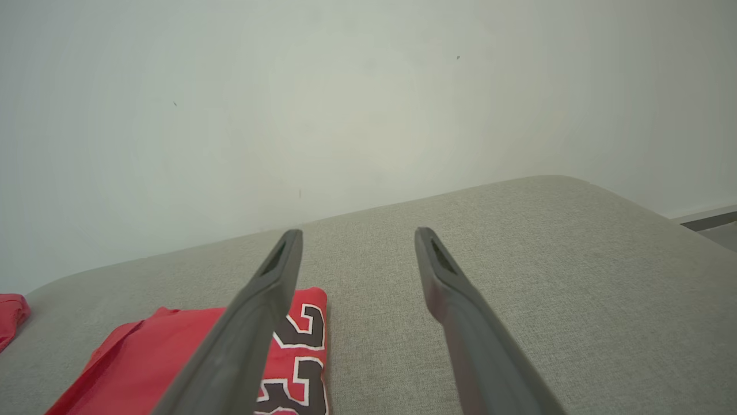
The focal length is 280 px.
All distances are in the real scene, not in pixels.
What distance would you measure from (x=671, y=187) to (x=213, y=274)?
3.331 ft

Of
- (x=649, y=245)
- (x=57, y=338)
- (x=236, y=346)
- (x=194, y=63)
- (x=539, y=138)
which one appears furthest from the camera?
(x=539, y=138)

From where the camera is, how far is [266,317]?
0.253 feet

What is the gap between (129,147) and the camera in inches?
23.41

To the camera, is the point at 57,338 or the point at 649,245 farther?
the point at 57,338

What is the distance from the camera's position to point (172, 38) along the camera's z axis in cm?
51.2

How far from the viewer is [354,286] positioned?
11.44 inches

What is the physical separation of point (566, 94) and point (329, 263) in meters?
0.610

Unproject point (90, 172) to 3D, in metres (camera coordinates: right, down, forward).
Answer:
(-0.635, -0.131, 0.615)

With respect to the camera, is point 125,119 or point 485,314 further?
point 125,119

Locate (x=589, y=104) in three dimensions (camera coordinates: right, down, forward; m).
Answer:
(0.472, -0.266, 0.580)

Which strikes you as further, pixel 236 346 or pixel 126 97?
pixel 126 97

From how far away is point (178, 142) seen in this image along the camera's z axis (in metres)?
0.593

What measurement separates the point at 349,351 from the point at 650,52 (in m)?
0.813

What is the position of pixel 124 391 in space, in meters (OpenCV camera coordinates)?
(-0.182, 0.121, 0.200)

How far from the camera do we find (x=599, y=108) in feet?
1.913

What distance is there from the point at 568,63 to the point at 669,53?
222 millimetres

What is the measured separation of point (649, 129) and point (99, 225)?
131.7cm

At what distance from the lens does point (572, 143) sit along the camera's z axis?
61.4cm

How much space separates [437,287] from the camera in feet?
0.275

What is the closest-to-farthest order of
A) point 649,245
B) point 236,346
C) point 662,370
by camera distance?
point 236,346 < point 662,370 < point 649,245

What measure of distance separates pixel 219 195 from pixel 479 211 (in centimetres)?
56.5

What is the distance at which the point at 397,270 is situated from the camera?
30.1cm
